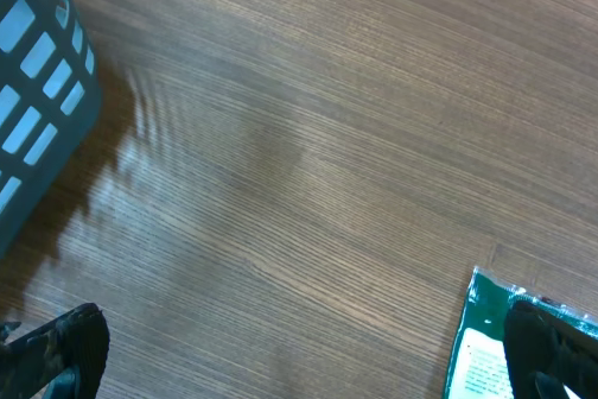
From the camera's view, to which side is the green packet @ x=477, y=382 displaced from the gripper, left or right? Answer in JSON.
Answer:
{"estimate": "right"}
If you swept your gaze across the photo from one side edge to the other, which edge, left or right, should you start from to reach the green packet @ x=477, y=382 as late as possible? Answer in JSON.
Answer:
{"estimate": "left"}
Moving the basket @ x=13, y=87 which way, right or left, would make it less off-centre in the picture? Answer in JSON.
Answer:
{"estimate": "right"}
